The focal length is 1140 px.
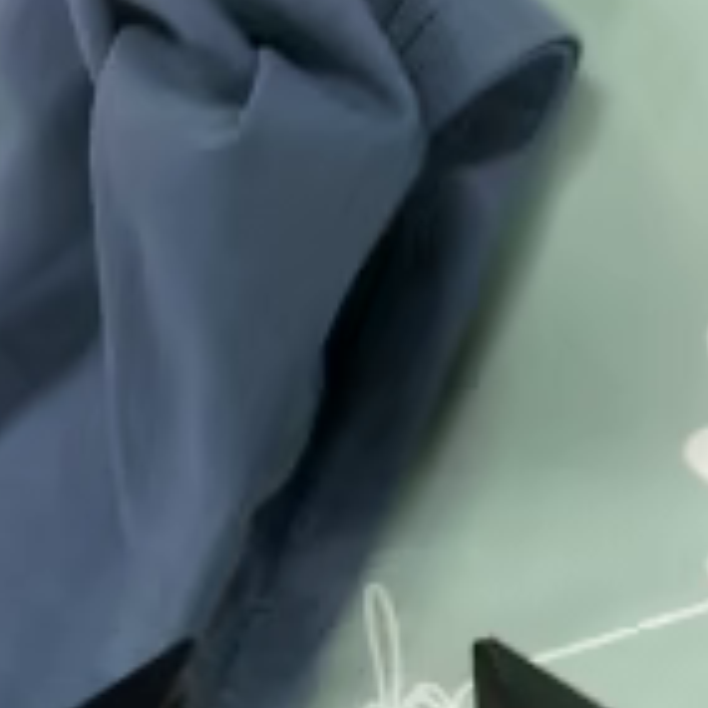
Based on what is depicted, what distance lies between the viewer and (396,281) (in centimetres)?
23.9

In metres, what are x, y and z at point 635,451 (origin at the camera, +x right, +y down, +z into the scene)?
(0.054, 0.019, 0.220)

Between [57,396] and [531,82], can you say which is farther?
[57,396]

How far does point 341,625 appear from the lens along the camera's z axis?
264mm

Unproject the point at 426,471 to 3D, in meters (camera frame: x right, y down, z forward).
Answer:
(0.015, 0.025, 0.244)

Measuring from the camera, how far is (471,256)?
0.749ft

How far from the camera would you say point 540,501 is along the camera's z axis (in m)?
0.231

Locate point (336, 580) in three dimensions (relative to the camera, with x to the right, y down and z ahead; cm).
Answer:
(-0.4, 5.3, 26.2)

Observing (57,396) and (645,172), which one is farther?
(57,396)

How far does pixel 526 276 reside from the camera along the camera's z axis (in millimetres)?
225

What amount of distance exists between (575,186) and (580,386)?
0.038 metres

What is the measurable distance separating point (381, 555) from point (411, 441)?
0.029 meters

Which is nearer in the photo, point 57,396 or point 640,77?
point 640,77

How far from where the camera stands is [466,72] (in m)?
0.216

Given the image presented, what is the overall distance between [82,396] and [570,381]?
13.5 cm

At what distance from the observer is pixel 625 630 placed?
22.6cm

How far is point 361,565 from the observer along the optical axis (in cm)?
25.8

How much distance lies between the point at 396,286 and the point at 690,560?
3.15 inches

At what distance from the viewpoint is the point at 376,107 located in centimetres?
21.5

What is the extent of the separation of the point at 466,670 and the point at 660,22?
13.7cm

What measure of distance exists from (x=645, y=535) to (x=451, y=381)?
0.164ft
